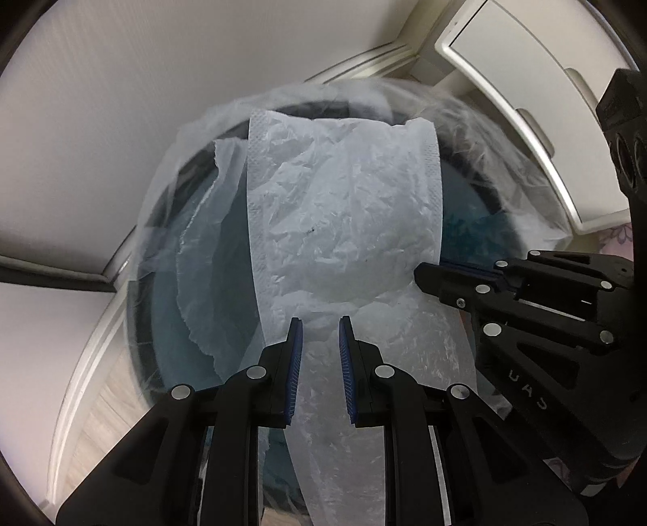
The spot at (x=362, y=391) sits 7 cm from the camera.
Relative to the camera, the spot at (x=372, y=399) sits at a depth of 7 cm.
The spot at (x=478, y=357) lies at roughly 10 cm from the camera.
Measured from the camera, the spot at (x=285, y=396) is 7 cm away.
